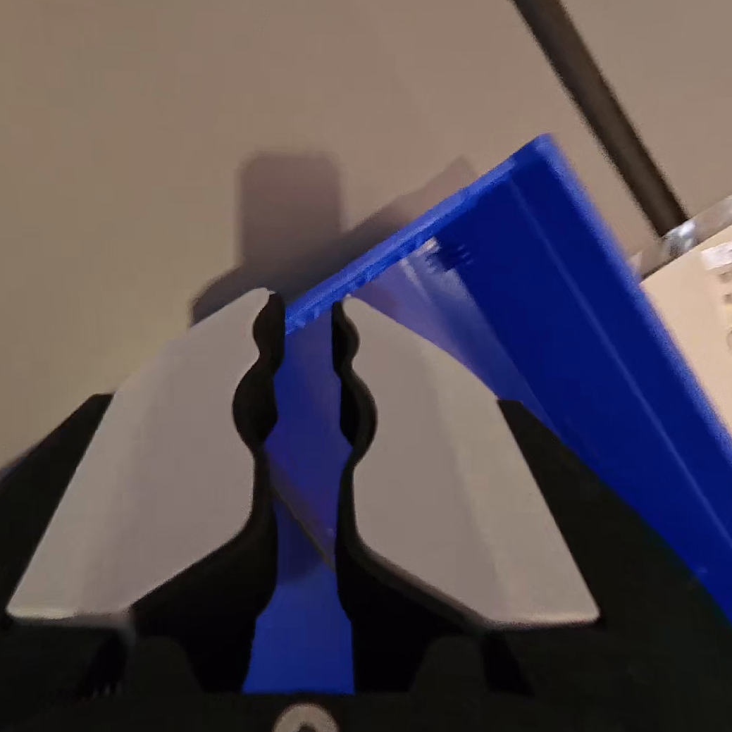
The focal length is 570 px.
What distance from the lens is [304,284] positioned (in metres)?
0.278

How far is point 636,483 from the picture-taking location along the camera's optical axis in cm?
27.8

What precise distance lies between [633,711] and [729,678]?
0.012 meters

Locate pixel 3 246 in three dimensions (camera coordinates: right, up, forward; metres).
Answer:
(-0.168, 0.056, 0.244)

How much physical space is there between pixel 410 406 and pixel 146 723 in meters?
0.057

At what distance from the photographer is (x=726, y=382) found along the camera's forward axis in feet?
1.094

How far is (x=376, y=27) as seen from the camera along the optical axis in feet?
0.903

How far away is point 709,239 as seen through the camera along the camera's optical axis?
0.325 meters

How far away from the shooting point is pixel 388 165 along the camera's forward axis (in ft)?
0.926

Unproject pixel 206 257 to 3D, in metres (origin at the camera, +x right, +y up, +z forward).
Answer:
(-0.078, 0.053, 0.266)

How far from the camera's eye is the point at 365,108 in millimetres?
277

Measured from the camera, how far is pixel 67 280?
25.2cm

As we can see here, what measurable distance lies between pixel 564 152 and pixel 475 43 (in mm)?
72

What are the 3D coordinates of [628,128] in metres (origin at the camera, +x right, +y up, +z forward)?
(0.136, 0.126, 0.311)

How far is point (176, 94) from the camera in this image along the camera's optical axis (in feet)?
0.840

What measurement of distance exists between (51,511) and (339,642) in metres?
0.257
